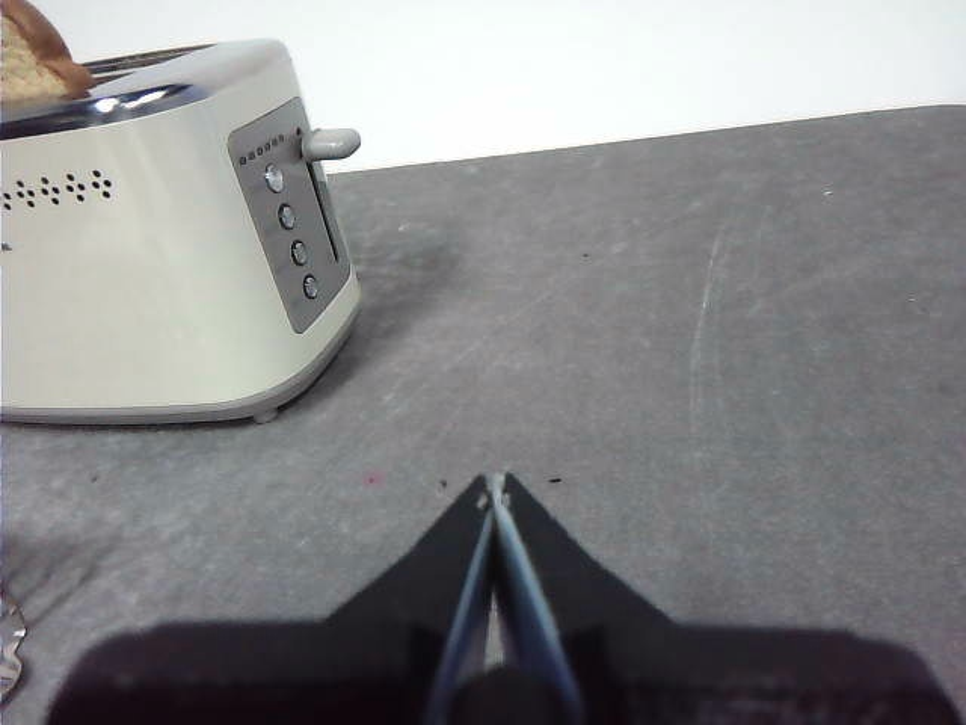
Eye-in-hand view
### Find the depth of the toaster located at column 153, row 240. (in centimetres) No need to be exact.
32 cm

### You're looking through the wrist camera. How would you move to aim straight at the toaster located at column 153, row 240? (in centimetres) No need to be exact.
left: 16 cm and up: 1 cm

